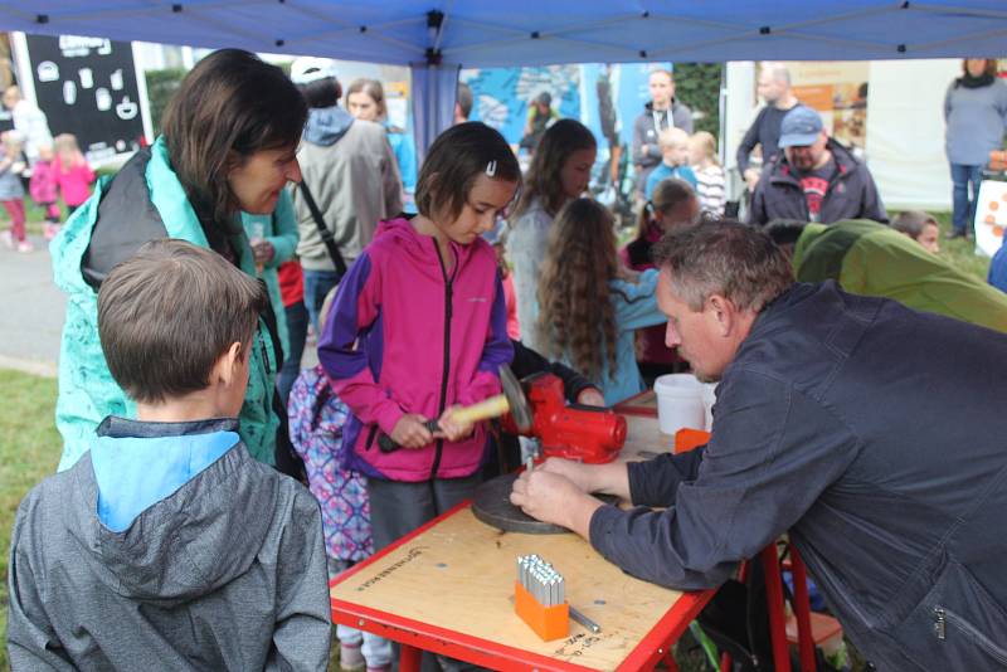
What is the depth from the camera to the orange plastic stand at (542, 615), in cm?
170.6
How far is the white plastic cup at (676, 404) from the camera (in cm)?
282.6
